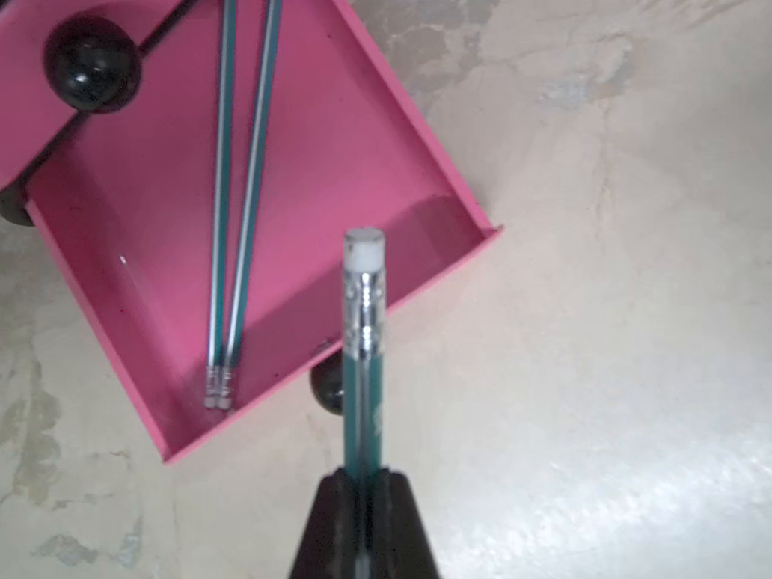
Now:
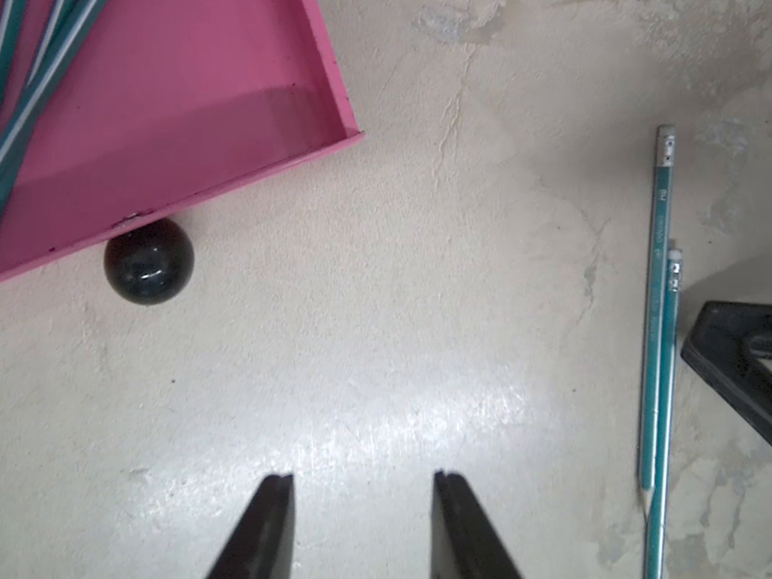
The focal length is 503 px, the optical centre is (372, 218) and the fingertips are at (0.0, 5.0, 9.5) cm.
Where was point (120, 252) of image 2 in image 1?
[321, 375]
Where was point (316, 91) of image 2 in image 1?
[452, 197]
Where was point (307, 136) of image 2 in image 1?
[454, 240]
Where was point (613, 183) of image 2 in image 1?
out of view
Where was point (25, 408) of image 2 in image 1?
[279, 505]
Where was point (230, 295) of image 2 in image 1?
[419, 391]
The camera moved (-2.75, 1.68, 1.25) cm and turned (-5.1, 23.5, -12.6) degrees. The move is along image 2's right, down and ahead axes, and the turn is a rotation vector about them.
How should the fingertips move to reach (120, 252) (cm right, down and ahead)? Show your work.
In image 1: (321, 375)
Lens distortion: small
Corrected for the turn = (321, 375) rotated by (5.1, -23.5, 12.6) degrees = (61, 305)
Shift in x = 61 − 120 = -59 px
Pixels from centre = 61 − 372 = -311 px
Depth = (focal length × move right − pixels from centre × move ahead) ÷ shift = (503 × (-2.75) − (-311) × 1.25) ÷ (-59) = (-1383.25 − (-388.75)) ÷ (-59) = -994.5 ÷ (-59) = 16.9 cm
Right of the camera = (x − centre x) × depth ÷ focal length = (120 − 372) × 16.9 ÷ 503 = -8.5 cm
Down from the camera = (y − centre y) × depth ÷ focal length = (252 − 218) × 16.9 ÷ 503 = 1.1 cm
From the fingertips = (right, down, depth) − fingertips = (-8.5, 1.1, 16.9) − (0.0, 5.0, 9.5) = (-8.5, -3.9, 7.4) cm
Is that point where the fingertips would close? no
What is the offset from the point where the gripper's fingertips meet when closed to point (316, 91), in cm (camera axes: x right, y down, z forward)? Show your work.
In image 1: (452, 197)
Lens distortion: small
Corrected for the turn = (452, 197) rotated by (5.1, -23.5, 12.6) degrees = (252, 146)
Shift in x = 252 − 316 = -64 px
Pixels from centre = 252 − 372 = -120 px
Depth = (focal length × move right − pixels from centre × move ahead) ÷ shift = (503 × (-2.75) − (-120) × 1.25) ÷ (-64) = (-1383.25 − (-150)) ÷ (-64) = -1233.25 ÷ (-64) = 19.3 cm
Right of the camera ≈ -2.2 cm
Down from the camera ≈ -4.5 cm
From the fingertips = (right, down, depth) − fingertips = (-2.2, -4.5, 19.3) − (0.0, 5.0, 9.5) = (-2.2, -9.5, 9.8) cm
Is that point where the fingertips would close? no
